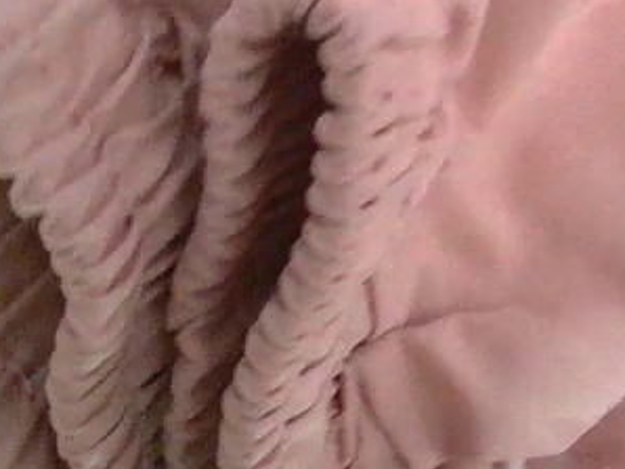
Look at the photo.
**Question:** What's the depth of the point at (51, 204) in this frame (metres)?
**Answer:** 0.070 metres

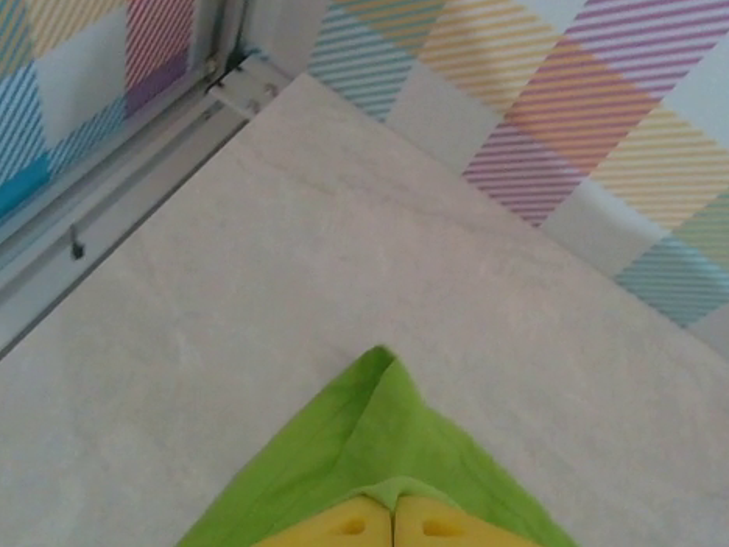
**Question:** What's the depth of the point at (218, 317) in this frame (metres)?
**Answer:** 0.426 metres

